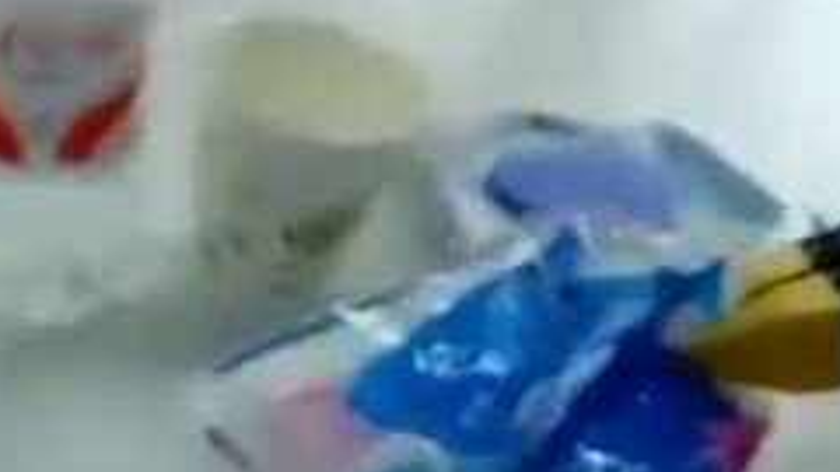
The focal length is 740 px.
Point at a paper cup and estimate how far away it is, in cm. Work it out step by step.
Location: (309, 127)
Edges: (200, 155), (384, 184)
Size in the image = √((384 − 200)² + (184 − 155)²) = 186 px
Physical size ≈ 5.3 cm
Distance = focal length × physical size ÷ size in the image = 740 × 5.3 ÷ 186 = 21.1 cm
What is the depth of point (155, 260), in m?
0.249
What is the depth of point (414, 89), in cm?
22.7
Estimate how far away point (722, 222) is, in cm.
37.0
